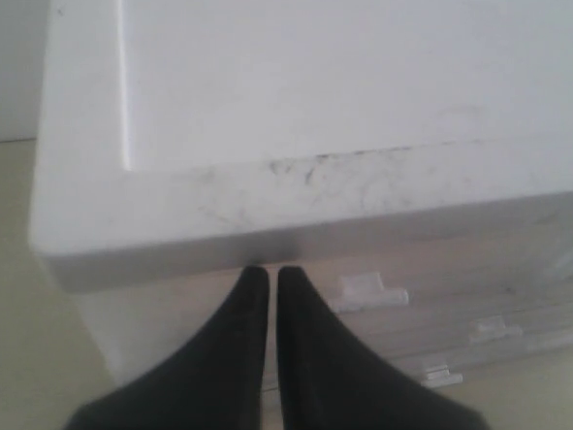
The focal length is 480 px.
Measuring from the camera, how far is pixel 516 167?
12.5cm

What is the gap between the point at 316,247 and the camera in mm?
121

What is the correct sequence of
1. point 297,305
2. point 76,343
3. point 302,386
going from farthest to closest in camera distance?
point 76,343 → point 297,305 → point 302,386

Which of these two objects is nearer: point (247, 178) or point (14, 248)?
point (247, 178)

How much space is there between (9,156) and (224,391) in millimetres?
405

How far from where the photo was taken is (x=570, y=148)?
13.1cm

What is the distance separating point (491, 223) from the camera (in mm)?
131

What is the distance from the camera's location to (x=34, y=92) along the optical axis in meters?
0.36

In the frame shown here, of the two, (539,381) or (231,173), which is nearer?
(231,173)

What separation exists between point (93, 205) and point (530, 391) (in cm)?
32.1

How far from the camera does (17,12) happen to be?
11.98 inches

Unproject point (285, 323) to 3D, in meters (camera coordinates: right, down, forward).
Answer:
(0.000, 0.021, 0.092)

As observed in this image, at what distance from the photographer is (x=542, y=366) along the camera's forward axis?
1.099ft

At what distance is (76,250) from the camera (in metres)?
0.10

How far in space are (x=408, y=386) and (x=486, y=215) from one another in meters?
0.08

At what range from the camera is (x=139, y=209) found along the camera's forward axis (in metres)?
0.11

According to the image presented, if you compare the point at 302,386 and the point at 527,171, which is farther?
the point at 527,171

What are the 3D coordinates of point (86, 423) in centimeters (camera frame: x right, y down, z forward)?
(-2.2, 2.3, 5.4)

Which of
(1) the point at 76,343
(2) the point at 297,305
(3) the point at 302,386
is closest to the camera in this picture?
(3) the point at 302,386

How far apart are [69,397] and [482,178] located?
28.5 centimetres

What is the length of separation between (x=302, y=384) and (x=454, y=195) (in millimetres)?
72

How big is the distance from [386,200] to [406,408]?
65mm

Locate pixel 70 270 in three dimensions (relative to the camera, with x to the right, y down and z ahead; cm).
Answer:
(-4.7, 1.2, 10.4)
